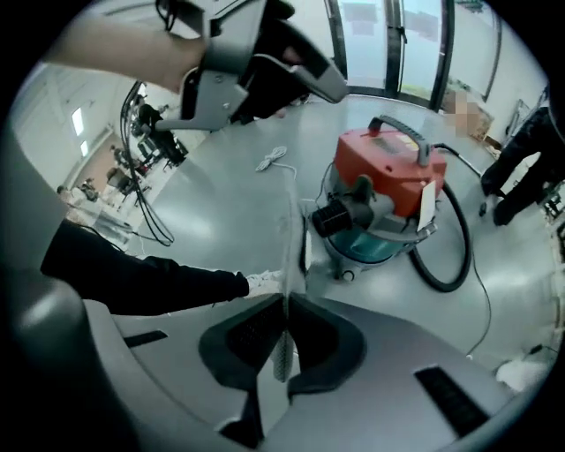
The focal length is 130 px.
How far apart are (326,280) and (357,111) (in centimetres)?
180.2

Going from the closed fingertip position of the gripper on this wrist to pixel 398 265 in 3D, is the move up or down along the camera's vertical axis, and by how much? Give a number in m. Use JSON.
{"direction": "down", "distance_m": 0.106}

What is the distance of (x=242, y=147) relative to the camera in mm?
1239

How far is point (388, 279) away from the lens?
450 millimetres

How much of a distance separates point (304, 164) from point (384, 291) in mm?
851

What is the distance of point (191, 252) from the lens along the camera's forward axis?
71.9 cm

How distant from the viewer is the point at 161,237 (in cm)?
87.6

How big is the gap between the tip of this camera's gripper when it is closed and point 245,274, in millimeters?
536

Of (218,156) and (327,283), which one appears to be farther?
(218,156)

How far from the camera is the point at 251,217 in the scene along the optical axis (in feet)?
2.425

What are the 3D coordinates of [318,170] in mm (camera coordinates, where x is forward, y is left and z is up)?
(800, -206, 363)

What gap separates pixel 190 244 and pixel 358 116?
1.915 metres

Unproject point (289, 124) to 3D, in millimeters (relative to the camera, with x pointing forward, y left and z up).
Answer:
(1284, -37, 1154)

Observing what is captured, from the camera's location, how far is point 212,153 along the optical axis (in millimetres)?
1413

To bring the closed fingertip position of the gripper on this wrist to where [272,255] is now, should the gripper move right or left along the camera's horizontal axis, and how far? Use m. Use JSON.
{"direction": "left", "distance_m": 0.054}

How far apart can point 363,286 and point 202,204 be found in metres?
1.125

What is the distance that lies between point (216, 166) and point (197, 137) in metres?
2.154

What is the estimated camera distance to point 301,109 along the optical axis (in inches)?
59.83

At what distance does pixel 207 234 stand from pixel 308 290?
26.19 inches

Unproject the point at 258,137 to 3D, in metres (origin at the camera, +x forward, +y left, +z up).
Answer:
(1.281, 0.299, 0.987)

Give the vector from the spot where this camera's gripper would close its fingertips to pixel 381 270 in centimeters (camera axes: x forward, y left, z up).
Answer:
(36.6, -40.4, -12.3)

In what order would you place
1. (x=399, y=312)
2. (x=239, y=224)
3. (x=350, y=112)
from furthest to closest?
(x=350, y=112) > (x=239, y=224) > (x=399, y=312)

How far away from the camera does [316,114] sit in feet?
4.227

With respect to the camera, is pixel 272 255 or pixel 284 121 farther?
pixel 284 121

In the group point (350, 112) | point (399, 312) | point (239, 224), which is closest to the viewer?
point (399, 312)

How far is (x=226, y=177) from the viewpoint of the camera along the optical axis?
1.019 m

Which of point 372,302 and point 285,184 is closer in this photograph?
point 372,302
